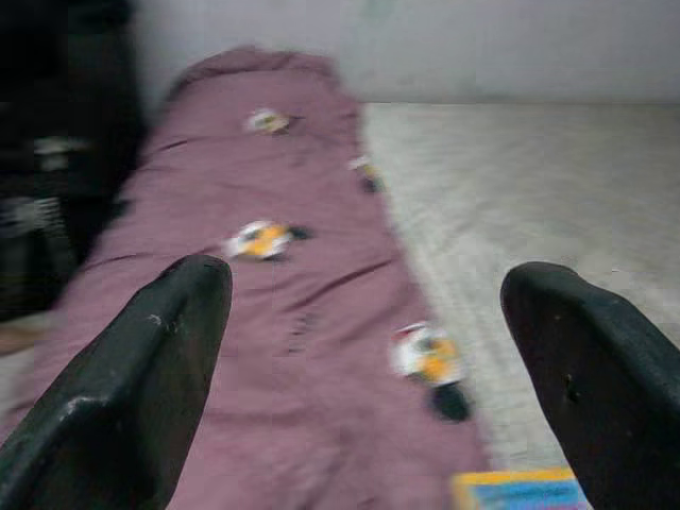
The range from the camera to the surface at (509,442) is 45 cm.
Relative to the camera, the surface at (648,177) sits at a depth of 97 cm.
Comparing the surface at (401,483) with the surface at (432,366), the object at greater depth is the surface at (432,366).
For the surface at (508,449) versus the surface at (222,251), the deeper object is the surface at (222,251).
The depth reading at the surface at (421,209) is 82 cm.
